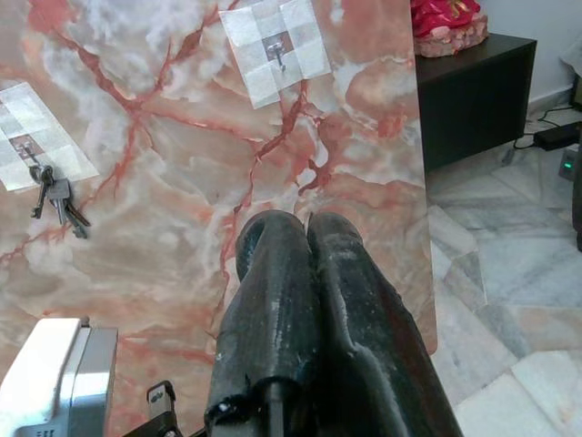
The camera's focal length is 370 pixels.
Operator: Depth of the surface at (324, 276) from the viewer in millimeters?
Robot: 68
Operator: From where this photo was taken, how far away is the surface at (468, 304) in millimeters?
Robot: 1065
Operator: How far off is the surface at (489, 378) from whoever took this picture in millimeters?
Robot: 911
